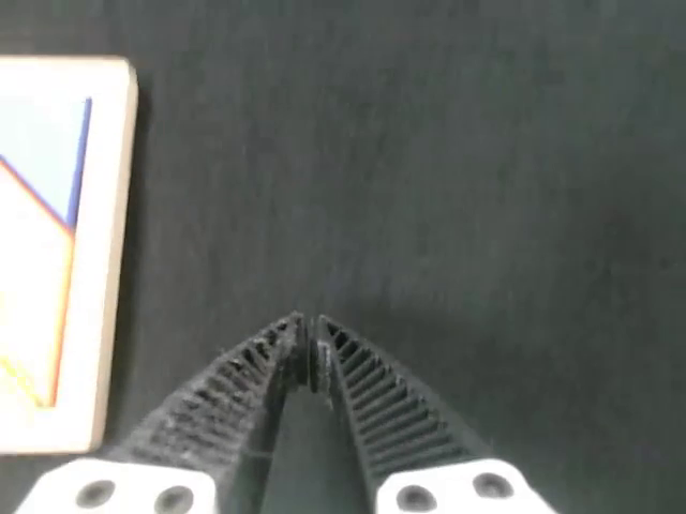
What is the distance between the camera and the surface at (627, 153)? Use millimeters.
about 166 millimeters
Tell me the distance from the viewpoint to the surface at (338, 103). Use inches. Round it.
about 7 inches
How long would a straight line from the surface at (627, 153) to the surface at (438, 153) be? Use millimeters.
about 64 millimeters
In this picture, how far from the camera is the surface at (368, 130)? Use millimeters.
about 167 millimeters
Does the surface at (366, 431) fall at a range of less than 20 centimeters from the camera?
yes
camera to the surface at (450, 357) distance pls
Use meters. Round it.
about 0.16 meters
